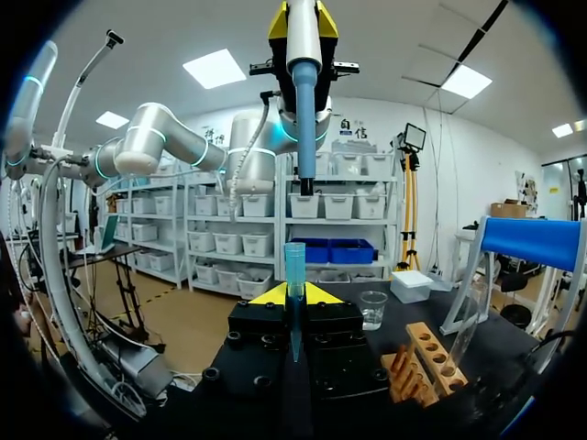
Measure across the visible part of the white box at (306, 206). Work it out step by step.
Actual size ≈ 24.9 cm
Edge pixels: (291, 206), (317, 206)
Size in the image = 317 - 291 = 26 px
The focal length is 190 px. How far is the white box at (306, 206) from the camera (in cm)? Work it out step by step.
Distance from the camera = focal length · actual size / size in the image = 190 · 24.9 / 26 = 182.0 cm
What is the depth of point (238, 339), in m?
0.072
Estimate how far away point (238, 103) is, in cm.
248.6
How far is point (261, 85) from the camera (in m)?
2.089
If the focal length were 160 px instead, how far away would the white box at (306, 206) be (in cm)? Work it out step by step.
Distance from the camera = focal length · actual size / size in the image = 160 · 24.9 / 26 = 153.2 cm
